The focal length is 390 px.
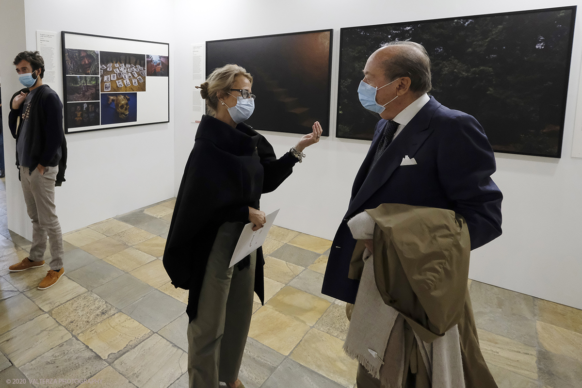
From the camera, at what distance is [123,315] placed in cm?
316

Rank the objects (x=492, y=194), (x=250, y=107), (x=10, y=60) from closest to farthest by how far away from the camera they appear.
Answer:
(x=492, y=194), (x=250, y=107), (x=10, y=60)

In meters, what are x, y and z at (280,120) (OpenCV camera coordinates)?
(-0.13, -0.93, 4.89)

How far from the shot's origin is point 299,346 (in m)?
2.84

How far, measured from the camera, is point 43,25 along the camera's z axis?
4207 millimetres

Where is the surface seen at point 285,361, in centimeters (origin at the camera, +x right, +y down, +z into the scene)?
(-4, 116, 268)

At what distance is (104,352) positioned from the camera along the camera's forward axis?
2707 millimetres

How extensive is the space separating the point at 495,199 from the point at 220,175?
3.73 ft

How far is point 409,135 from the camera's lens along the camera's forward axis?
1566 mm

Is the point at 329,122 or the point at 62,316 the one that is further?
the point at 329,122

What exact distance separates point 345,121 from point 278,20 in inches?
60.7

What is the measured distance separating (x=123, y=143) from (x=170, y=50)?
1.59m

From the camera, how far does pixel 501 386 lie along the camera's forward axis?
2.47 meters

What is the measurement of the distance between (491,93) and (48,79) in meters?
4.59

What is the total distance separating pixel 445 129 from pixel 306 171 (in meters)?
3.43

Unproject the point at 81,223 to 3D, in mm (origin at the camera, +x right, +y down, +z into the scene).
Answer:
(-2683, 381, 4973)

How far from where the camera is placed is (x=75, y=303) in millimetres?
3297

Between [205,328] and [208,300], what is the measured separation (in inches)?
5.3

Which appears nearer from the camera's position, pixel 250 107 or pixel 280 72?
pixel 250 107

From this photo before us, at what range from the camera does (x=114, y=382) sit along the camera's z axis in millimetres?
2432

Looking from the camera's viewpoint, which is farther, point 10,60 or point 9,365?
point 10,60

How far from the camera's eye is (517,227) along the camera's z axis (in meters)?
3.60

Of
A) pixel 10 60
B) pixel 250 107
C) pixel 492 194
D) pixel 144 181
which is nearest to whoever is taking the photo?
pixel 492 194
